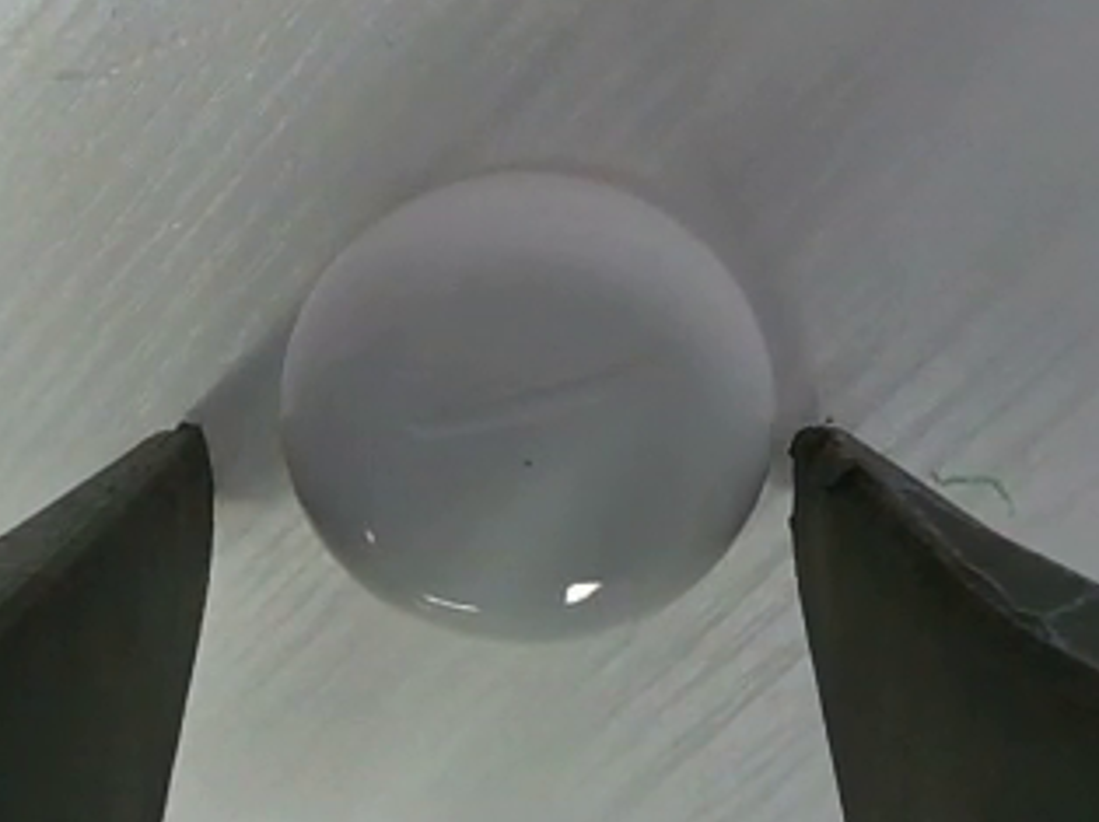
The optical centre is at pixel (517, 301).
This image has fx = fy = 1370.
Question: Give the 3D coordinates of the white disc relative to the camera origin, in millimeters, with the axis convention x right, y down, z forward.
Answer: (1, 7, 133)

